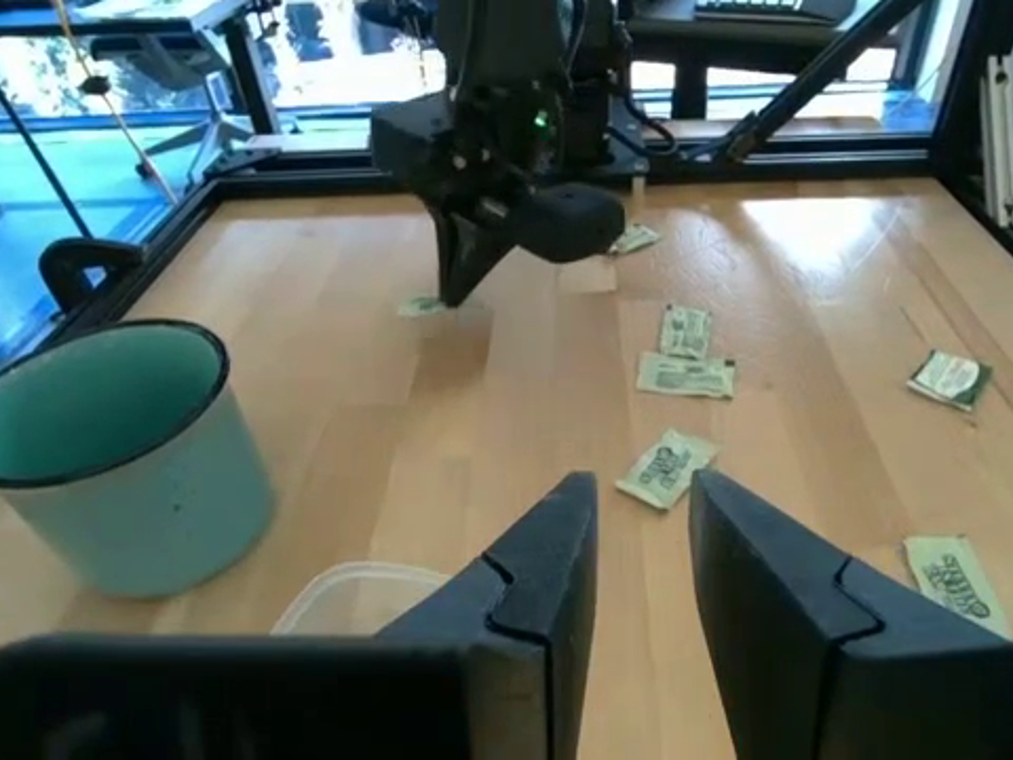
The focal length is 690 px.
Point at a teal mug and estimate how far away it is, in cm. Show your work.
Position in the image: (102, 431)
Edge pixels: (63, 342), (160, 594)
Size in the image = √((160 − 63)² + (594 − 342)²) = 270 px
True size ≈ 13.1 cm
Depth = focal length × true size ÷ size in the image = 690 × 13.1 ÷ 270 = 33.5 cm
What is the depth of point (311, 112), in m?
2.892
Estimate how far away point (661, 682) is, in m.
0.291
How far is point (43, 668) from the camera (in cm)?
3.5
